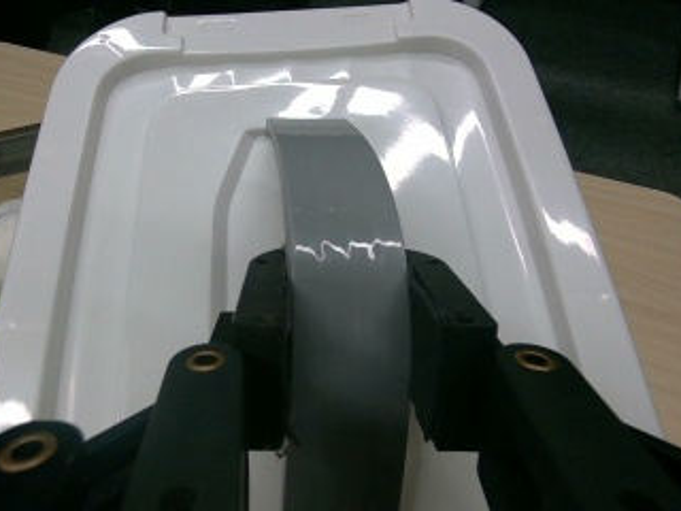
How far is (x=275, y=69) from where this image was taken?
0.654 feet

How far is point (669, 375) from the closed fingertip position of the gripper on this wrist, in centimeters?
30.4

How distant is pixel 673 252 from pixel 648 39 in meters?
1.729

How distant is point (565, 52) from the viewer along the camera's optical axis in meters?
1.655

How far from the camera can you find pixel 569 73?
1580 millimetres

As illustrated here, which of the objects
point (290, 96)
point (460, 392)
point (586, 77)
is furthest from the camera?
point (586, 77)

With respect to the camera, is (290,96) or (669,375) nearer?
(290,96)

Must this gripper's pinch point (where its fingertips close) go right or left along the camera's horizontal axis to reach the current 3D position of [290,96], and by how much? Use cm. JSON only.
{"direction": "left", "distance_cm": 2.1}

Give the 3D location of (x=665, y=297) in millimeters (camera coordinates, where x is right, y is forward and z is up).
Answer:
(234, 353, -30)

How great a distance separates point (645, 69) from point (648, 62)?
0.041m

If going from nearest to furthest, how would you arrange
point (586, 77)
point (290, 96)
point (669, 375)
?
point (290, 96), point (669, 375), point (586, 77)

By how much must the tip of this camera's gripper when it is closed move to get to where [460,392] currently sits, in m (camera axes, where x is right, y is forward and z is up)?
(0.021, -0.032, -0.015)

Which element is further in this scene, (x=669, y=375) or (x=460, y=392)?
(x=669, y=375)

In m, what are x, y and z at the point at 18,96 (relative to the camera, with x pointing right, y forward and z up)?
(-0.360, 0.485, 0.177)

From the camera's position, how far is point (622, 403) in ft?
0.386

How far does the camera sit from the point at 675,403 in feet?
1.003

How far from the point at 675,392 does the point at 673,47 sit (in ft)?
5.968

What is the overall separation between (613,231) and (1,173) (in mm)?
446

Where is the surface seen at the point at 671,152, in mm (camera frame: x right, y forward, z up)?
(924, 1369, 290)

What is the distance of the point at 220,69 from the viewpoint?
19.9cm

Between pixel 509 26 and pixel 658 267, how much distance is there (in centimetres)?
166.6

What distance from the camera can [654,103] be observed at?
1493 mm

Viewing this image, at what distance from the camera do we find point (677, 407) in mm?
305

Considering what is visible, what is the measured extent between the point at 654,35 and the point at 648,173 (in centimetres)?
73.2

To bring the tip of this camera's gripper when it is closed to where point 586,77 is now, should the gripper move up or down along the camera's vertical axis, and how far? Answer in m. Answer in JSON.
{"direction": "up", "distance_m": 0.588}

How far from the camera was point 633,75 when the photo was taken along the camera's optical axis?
1.574 m
